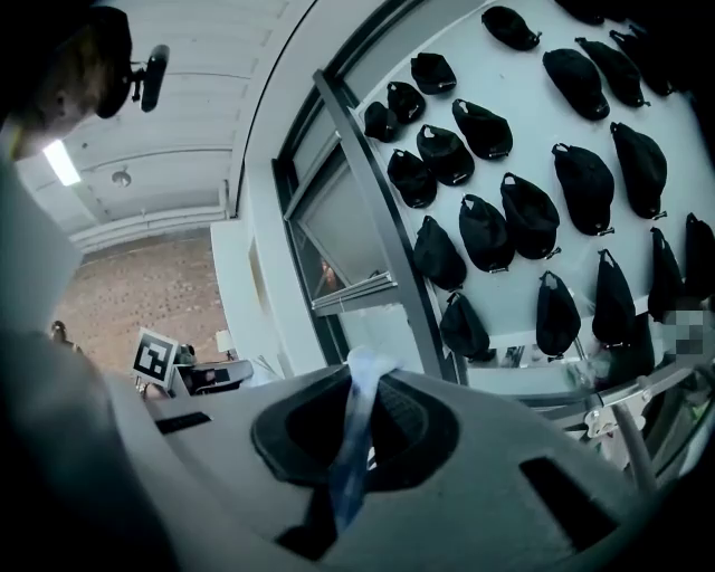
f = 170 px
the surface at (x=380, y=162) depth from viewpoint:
63cm
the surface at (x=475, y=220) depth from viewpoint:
40cm
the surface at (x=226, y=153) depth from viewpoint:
126cm
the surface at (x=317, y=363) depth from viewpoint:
121cm
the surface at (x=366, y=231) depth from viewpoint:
96cm
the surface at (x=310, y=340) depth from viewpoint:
123cm
